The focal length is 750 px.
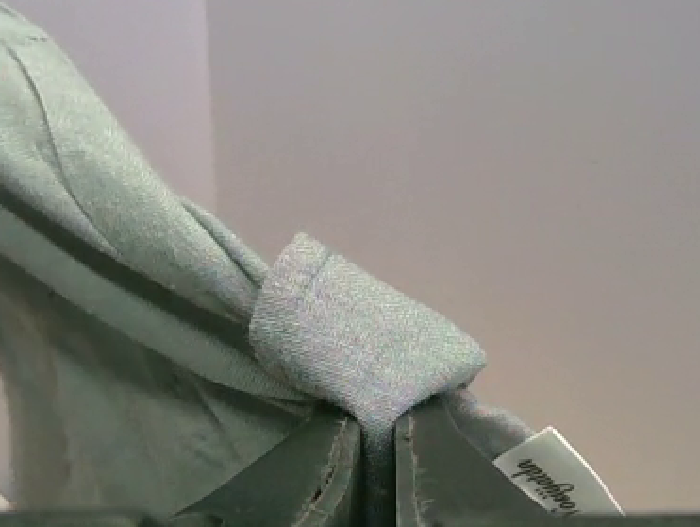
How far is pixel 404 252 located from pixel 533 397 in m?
0.20

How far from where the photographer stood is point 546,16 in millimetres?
611

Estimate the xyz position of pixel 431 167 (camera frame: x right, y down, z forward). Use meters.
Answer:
(0.081, -0.095, 0.737)

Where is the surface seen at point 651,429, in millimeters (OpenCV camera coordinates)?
(278, 153, 661)

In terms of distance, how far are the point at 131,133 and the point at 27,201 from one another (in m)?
0.75

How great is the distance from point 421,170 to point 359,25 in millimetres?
155

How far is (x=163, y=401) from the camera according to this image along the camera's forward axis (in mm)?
193

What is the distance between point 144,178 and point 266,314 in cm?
7.4

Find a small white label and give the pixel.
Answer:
(557, 473)

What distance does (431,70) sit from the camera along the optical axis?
2.310ft

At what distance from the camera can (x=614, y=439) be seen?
0.69 m

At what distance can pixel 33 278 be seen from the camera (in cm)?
21.4

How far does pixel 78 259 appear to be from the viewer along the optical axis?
0.19 metres

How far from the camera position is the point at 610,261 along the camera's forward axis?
636 mm

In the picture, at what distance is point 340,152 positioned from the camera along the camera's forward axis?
32.00 inches

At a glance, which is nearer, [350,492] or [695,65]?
[350,492]

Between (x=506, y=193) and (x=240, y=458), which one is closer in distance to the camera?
(x=240, y=458)

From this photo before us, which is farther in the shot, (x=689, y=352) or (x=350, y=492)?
(x=689, y=352)
